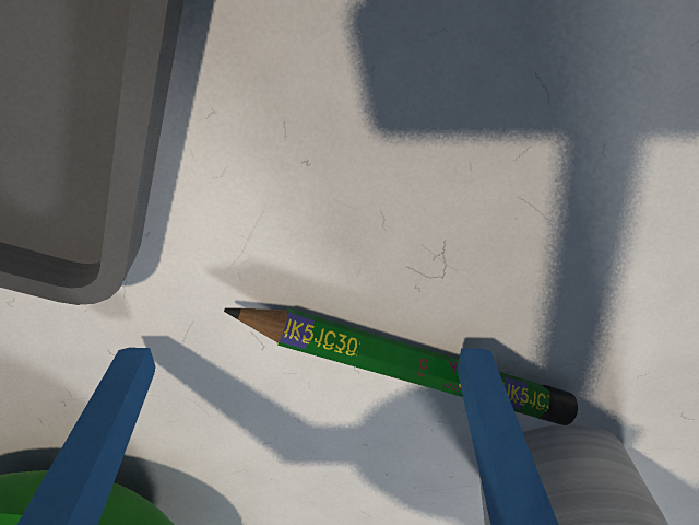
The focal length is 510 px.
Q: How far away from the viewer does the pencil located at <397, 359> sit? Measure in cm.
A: 13.4 centimeters
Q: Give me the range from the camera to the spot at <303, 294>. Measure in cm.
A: 13.0 centimeters
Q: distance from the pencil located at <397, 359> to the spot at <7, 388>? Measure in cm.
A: 11.8 centimeters
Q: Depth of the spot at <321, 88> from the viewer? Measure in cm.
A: 9.7 centimeters
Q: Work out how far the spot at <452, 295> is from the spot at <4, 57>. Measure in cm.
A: 10.5 centimeters
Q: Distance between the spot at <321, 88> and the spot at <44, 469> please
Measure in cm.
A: 17.3 centimeters
